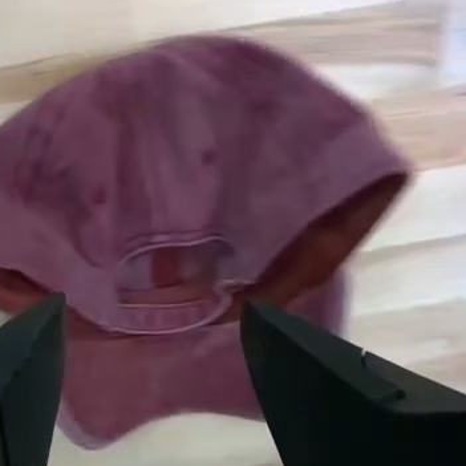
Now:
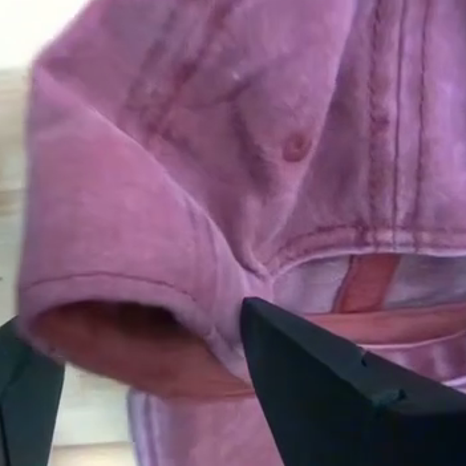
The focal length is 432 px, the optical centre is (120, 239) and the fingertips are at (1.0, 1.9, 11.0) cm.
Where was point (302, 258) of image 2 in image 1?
[126, 256]
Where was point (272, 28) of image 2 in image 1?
[75, 143]
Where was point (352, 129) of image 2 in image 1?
[128, 185]
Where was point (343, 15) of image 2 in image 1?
[109, 133]
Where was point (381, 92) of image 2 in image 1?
[137, 167]
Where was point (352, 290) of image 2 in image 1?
[158, 273]
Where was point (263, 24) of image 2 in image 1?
[70, 142]
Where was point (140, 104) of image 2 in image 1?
[21, 181]
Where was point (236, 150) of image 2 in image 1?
[71, 201]
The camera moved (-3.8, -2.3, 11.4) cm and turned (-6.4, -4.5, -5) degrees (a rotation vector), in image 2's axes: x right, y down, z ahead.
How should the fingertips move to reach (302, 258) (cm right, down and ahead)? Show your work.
Same point in image 1: (126, 256)
Lens distortion: small
Corrected for the turn = (126, 256) rotated by (6.4, 4.5, 5) degrees = (161, 210)
Parallax in x = 161 - 302 = -141 px
Pixels from centre = 161 - 120 = 41 px
Depth = (focal length * move right - pixels from centre * move ahead) / parallax = (432 * (-3.8) - 41 * 11.4) / (-141) = (-1641.6 - 467.4) / (-141) = -2109 / (-141) = 15.0 cm
Right of the camera = (x - centre x) * depth / focal length = (302 - 120) * 15.0 / 432 = 6.3 cm
Down from the camera = (y - centre y) * depth / focal length = (258 - 239) * 15.0 / 432 = 0.7 cm
From the fingertips = (right, down, depth) - fingertips = (6.3, 0.7, 15.0) - (1.0, 1.9, 11.0) = (5.3, -1.2, 4.0) cm
Would the fingertips close on that exact spot? no
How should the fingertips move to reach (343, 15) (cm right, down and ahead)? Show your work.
Same point in image 1: (109, 133)
Lens distortion: small
Corrected for the turn = (109, 133) rotated by (6.4, 4.5, 5) degrees = (155, 81)
Parallax in x = 155 - 343 = -188 px
Pixels from centre = 155 - 120 = 35 px
Depth = (focal length * move right - pixels from centre * move ahead) / parallax = (432 * (-3.8) - 35 * 11.4) / (-188) = (-1641.6 - 399) / (-188) = -2040.6 / (-188) = 10.9 cm
Right of the camera = (x - centre x) * depth / focal length = (343 - 120) * 10.9 / 432 = 5.6 cm
Down from the camera = (y - centre y) * depth / focal length = (15 - 239) * 10.9 / 432 = -5.7 cm
From the fingertips = (right, down, depth) - fingertips = (5.6, -5.7, 10.9) - (1.0, 1.9, 11.0) = (4.6, -7.6, -0.1) cm
Would the fingertips close on that exact spot? no
